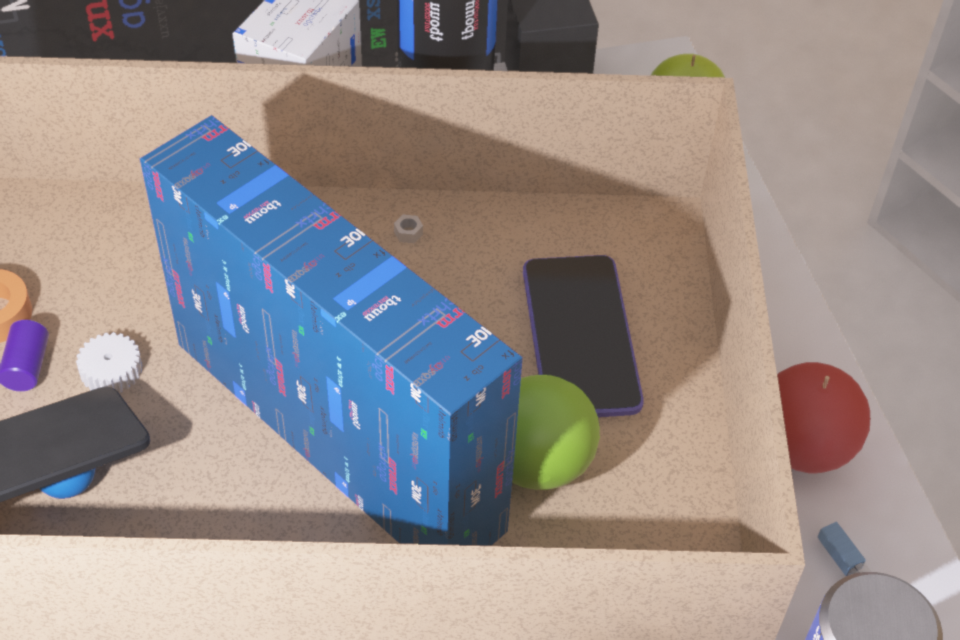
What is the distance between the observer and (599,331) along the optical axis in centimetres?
104.5

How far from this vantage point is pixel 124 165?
3.683 feet

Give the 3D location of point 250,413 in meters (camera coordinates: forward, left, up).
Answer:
(1.001, 0.157, -0.064)

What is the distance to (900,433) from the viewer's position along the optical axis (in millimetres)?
2081

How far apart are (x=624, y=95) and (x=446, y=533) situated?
369 millimetres

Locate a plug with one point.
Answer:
(842,549)

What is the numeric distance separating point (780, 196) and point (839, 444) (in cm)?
147.9

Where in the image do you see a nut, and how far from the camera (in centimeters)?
[407, 223], 111.0 centimeters

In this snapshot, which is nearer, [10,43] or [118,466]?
[118,466]

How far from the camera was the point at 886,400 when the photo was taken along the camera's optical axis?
2117 millimetres

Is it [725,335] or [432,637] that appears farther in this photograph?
[725,335]

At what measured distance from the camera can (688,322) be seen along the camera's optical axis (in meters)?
1.06

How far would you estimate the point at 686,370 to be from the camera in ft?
3.40

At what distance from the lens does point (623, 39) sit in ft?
8.55

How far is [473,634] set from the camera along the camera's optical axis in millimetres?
872

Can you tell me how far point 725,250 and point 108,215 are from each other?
0.46 m

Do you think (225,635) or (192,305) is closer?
(225,635)

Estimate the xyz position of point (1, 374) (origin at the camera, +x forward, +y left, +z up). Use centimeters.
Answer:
(99.0, 32.4, -3.7)

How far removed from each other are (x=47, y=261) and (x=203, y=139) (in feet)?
0.80
